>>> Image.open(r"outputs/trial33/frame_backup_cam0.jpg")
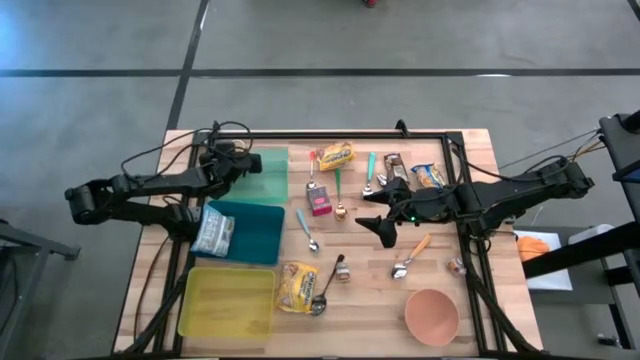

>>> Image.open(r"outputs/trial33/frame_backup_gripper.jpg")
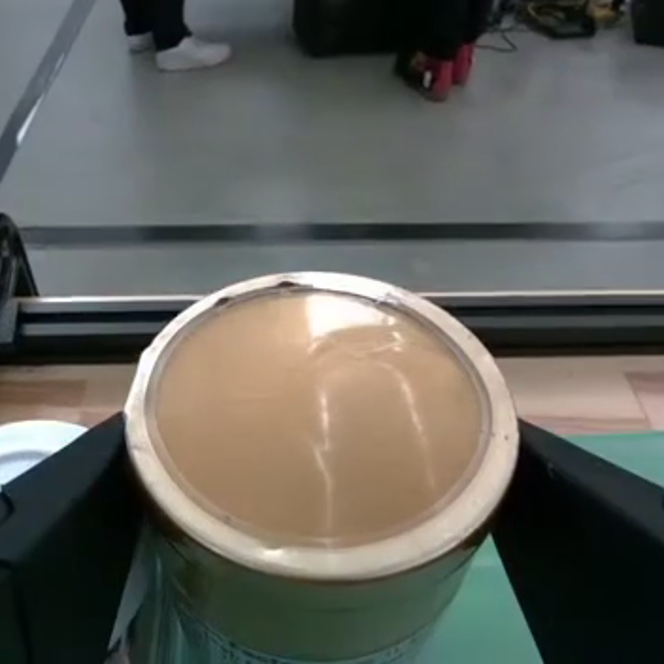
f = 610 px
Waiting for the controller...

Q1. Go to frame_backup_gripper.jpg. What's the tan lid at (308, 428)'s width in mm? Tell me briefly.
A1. The width of the tan lid at (308, 428) is 55 mm.

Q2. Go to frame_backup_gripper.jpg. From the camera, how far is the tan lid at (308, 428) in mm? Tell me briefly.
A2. The camera sees the tan lid at (308, 428) at a depth of 89 mm.

